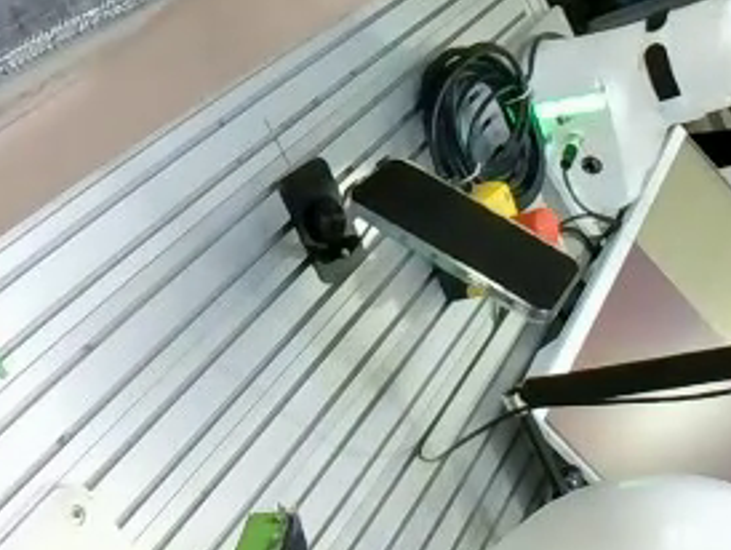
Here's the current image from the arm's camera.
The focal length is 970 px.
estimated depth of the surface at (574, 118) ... 95 cm
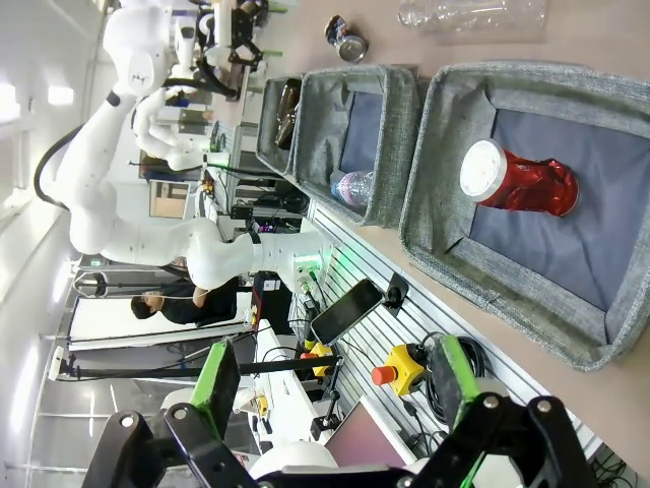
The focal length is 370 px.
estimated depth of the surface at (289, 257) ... 107 cm
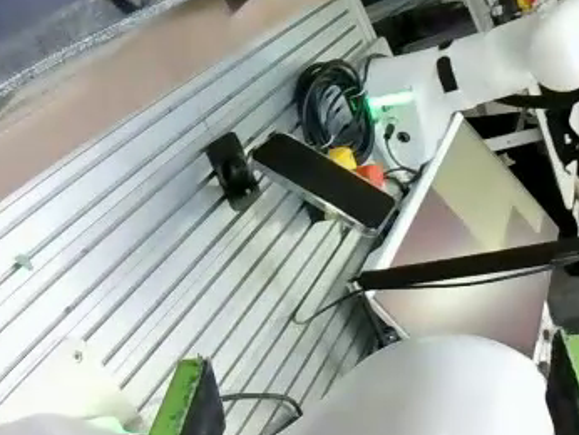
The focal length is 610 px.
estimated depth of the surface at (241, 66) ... 77 cm
